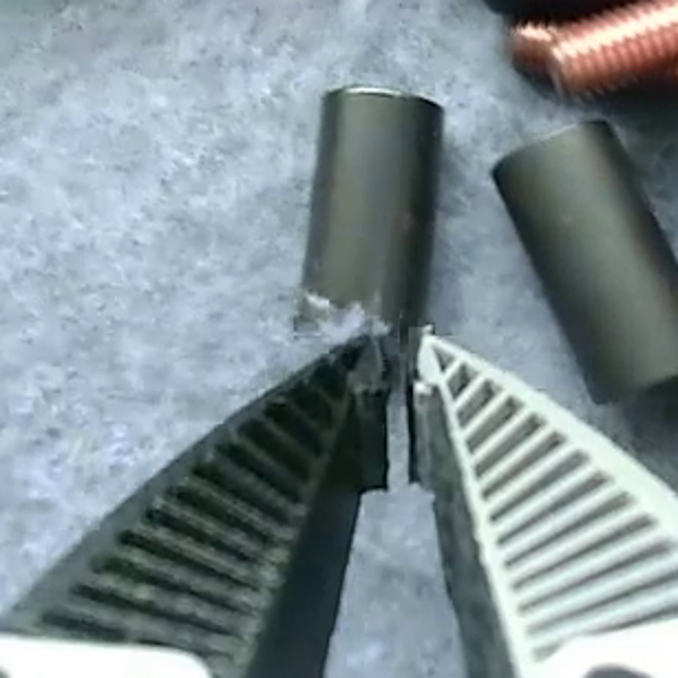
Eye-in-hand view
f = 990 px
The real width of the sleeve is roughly 17 mm.
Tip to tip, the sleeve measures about 29 mm.
